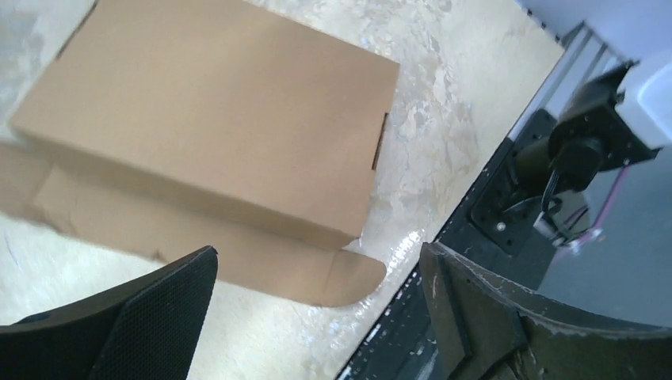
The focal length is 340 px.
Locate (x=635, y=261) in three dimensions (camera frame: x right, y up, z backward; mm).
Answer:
(367, -87, -421)

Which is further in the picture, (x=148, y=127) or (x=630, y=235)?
(x=630, y=235)

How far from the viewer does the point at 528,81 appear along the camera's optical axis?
467 mm

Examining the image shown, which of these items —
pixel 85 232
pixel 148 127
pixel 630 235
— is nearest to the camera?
pixel 148 127

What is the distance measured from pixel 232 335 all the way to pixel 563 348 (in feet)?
0.935

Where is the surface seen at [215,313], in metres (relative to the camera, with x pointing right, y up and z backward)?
(-0.108, -0.105, -0.293)

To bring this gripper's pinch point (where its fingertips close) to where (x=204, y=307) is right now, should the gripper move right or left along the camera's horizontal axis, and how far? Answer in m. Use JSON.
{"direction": "left", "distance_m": 0.043}

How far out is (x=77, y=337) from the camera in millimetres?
65

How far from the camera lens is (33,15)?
317 millimetres

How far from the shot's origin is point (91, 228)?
0.284 meters

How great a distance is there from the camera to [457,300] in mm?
107

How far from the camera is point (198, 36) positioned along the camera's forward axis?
28.7cm

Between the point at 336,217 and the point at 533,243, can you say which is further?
the point at 533,243

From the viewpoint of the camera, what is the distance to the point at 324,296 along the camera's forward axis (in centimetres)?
32.1

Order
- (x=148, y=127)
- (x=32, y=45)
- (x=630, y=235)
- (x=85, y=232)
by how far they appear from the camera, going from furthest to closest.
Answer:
(x=630, y=235), (x=32, y=45), (x=85, y=232), (x=148, y=127)

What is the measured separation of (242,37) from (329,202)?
16.4cm

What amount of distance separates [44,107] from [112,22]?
86 mm

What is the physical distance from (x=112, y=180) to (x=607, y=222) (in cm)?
55.1

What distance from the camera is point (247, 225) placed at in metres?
0.313

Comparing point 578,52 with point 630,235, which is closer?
point 630,235

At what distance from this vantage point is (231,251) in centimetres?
30.9

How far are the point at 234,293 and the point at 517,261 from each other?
0.298 m

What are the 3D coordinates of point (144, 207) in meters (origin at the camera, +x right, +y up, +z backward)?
(-0.172, -0.014, -0.299)

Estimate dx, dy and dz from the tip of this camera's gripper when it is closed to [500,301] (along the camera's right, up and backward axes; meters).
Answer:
(0.047, -0.003, 0.064)

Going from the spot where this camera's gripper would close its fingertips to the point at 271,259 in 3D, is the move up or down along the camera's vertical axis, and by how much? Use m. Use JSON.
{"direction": "down", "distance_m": 0.038}

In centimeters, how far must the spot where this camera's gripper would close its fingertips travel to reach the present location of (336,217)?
12.4

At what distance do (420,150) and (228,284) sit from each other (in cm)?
24.6
